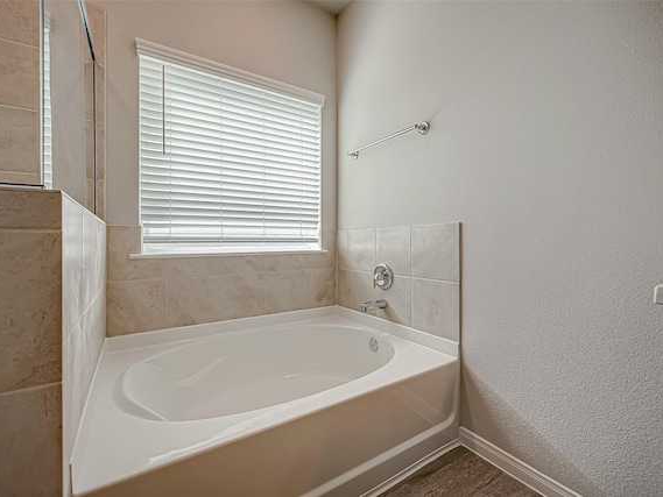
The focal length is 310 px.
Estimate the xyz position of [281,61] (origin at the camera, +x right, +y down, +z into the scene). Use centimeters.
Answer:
(-34, -127, 212)

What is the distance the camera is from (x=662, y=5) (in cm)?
94

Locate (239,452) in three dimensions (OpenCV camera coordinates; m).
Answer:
(-0.27, 0.60, 0.92)

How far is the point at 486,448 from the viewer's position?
1.42 meters

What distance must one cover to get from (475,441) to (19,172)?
1.95m

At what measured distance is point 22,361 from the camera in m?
0.61

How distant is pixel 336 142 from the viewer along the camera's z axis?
2.38 meters

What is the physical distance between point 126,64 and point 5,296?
1566mm

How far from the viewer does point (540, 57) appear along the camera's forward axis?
48.3 inches

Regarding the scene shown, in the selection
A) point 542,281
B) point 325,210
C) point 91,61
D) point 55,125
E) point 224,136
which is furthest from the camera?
point 325,210

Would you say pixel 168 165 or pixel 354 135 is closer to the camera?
pixel 168 165

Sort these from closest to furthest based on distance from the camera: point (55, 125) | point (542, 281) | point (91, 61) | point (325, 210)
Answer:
1. point (55, 125)
2. point (542, 281)
3. point (91, 61)
4. point (325, 210)

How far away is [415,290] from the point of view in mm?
1761

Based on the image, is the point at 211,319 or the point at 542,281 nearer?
the point at 542,281

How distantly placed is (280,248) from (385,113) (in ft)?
3.66

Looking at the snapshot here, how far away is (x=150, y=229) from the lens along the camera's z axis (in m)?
1.76

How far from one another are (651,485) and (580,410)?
24cm

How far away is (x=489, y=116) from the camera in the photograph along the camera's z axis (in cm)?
139

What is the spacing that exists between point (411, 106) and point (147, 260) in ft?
5.57

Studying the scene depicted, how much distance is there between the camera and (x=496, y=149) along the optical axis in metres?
1.37

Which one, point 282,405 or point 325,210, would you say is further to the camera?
point 325,210

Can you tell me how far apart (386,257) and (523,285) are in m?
0.79

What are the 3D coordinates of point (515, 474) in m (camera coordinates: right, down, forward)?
(0.77, 0.94, 1.31)
